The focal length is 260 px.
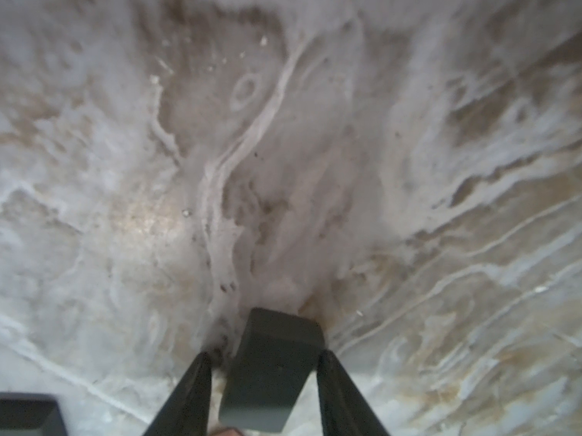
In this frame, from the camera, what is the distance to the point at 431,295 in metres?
0.092

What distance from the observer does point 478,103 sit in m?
0.070

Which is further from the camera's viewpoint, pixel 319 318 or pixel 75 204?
pixel 319 318

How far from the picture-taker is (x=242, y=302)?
0.085m

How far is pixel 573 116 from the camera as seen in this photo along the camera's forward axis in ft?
0.245

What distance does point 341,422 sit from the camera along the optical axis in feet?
0.236

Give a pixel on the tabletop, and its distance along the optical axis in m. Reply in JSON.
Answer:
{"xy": [61, 148], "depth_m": 0.061}

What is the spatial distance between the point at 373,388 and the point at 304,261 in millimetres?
63

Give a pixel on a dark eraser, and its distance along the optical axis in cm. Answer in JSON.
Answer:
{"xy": [269, 388], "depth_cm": 8.7}

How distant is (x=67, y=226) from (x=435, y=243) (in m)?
0.109

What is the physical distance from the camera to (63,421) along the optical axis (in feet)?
0.318

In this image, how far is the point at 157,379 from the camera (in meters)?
0.094

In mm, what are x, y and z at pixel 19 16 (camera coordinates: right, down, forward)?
(-59, -41, 50)

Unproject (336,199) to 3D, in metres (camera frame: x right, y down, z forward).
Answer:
(0.012, -0.005, 0.075)

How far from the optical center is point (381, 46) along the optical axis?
6.2 cm

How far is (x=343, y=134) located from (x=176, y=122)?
42 mm

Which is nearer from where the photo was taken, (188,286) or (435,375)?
(188,286)

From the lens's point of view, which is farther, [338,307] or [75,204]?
[338,307]

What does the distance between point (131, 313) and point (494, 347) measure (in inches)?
5.18
